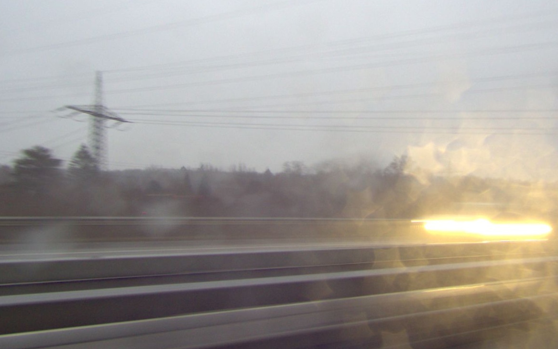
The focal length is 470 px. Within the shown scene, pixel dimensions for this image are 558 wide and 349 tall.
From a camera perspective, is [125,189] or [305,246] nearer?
[305,246]

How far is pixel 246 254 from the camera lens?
4.35 metres

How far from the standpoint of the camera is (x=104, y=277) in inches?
148

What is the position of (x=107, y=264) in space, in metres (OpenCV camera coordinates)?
(-1.36, 0.69, 3.73)

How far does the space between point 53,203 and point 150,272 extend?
54.5 ft

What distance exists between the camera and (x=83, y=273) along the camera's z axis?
363 cm

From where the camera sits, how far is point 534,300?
4.13m

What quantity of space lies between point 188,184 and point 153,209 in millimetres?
4309

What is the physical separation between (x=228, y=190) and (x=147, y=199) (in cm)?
889

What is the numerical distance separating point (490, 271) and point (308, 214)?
1638 centimetres

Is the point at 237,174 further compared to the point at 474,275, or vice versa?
the point at 237,174

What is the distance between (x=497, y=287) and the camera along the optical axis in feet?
22.7

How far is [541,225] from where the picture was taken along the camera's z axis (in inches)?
453

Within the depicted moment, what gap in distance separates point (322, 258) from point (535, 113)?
11.2 feet

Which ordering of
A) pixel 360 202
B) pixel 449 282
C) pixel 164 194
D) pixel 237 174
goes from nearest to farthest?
pixel 449 282, pixel 164 194, pixel 360 202, pixel 237 174

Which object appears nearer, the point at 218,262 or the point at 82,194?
the point at 218,262

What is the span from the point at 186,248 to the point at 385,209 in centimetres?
2358

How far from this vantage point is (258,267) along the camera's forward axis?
4.83m

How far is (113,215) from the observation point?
16436 millimetres

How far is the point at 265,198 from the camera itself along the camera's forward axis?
25729 mm

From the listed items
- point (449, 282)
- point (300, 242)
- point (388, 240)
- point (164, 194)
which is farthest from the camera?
point (164, 194)

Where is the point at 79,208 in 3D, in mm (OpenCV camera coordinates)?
(-8157, 1366, 19202)

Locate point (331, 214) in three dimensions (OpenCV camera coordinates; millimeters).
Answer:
(2357, 1732, 21161)
